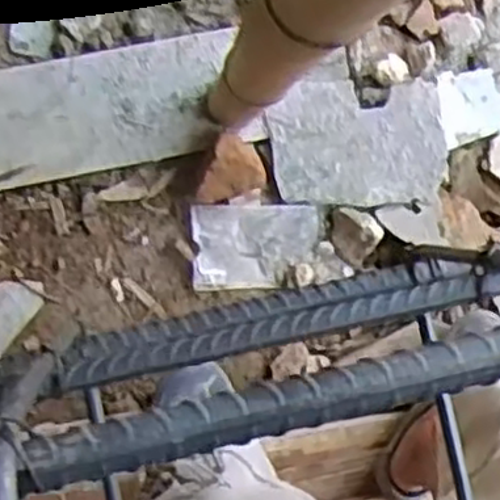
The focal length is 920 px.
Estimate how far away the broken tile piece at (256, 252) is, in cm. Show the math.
Endpoints: (190, 238), (320, 238)
True span ≈ 18.1 cm
Span in pixels = 320 - 190 = 130 px
Distance = focal length * true span / span in pixels = 920 * 18.1 / 130 = 128.1 cm
